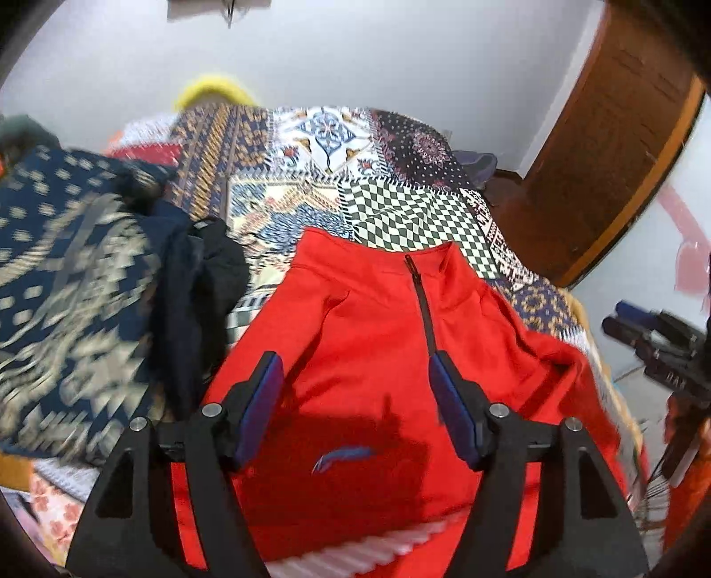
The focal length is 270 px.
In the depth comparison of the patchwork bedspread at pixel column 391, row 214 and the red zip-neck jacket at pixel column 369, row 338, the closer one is the red zip-neck jacket.
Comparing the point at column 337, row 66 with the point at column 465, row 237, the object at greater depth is the point at column 337, row 66.
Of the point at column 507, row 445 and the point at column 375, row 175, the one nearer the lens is the point at column 507, row 445.
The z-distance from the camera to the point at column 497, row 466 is 5.1 cm.
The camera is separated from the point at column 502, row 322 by 30.8 cm.
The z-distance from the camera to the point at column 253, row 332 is 16.6 cm.
